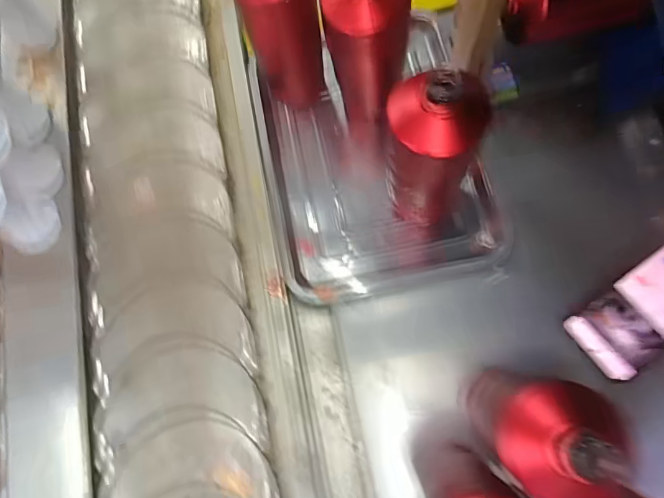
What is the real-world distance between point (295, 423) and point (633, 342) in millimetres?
355

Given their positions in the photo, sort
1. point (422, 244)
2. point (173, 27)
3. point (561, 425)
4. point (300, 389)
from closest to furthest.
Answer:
point (561, 425) < point (300, 389) < point (422, 244) < point (173, 27)

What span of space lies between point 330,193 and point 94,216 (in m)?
0.288

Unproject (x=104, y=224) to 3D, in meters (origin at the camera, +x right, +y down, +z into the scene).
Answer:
(-0.274, -0.030, 0.509)

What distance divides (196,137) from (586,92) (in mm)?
476

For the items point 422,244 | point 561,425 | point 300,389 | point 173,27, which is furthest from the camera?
point 173,27

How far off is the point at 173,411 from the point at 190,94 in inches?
15.14

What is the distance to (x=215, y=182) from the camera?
1.668 feet

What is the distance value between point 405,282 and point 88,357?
14.35 inches

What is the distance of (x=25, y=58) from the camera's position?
0.565 meters

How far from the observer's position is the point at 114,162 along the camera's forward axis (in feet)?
1.728

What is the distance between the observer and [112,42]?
568 mm

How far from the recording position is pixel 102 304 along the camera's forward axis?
1.591 feet

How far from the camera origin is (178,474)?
0.443m

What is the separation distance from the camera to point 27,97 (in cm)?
54.9

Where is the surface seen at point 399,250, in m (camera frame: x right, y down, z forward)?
(0.078, 0.002, 0.495)

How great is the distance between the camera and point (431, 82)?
0.325 m

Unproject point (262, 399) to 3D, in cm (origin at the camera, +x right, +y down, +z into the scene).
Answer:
(-7.4, 15.9, 45.0)

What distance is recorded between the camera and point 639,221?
21.73 inches

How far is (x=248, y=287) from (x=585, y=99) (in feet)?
1.505

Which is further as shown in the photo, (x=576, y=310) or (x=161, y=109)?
(x=161, y=109)

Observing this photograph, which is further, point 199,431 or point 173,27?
point 173,27

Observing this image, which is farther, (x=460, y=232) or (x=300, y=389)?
(x=460, y=232)
